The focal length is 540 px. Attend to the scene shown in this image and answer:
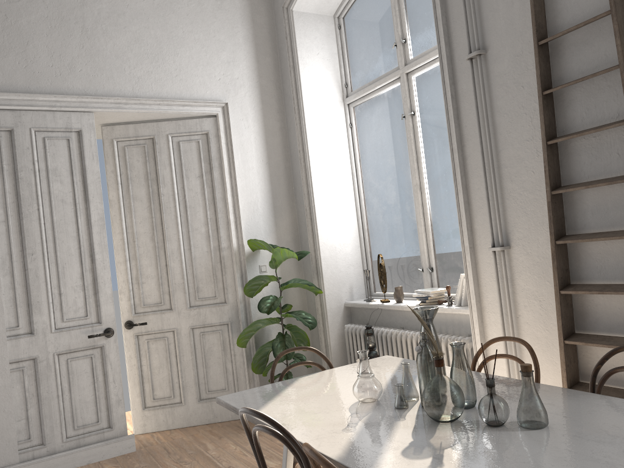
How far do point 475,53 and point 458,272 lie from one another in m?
1.72

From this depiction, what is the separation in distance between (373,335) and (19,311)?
8.88 feet

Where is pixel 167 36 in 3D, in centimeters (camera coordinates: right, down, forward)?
(-130, -181, 484)

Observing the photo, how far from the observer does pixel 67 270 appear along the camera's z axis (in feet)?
14.2

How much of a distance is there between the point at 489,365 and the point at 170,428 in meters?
2.96

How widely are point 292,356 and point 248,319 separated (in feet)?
2.24

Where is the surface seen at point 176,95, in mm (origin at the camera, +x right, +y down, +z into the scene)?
(-1213, -1282, 4836)

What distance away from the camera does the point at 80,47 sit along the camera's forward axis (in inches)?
176

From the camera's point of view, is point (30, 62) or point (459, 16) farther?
point (30, 62)

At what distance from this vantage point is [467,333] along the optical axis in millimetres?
3884

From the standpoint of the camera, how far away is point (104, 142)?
16.1 ft

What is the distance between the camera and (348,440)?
1.93 m

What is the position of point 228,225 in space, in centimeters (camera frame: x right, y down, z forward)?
(-77, -12, 499)

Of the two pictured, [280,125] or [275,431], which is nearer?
[275,431]

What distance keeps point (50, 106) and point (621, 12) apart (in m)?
3.95

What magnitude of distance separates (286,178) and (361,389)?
3267mm

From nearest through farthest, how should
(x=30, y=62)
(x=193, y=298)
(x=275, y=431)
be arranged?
(x=275, y=431), (x=30, y=62), (x=193, y=298)

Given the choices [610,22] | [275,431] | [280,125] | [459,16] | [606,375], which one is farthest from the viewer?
[280,125]

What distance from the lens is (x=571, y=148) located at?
2768mm

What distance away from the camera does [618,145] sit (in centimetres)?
256

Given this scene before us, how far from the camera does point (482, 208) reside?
3.30 m

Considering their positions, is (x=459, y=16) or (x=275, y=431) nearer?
(x=275, y=431)

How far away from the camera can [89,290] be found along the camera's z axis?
14.4 ft
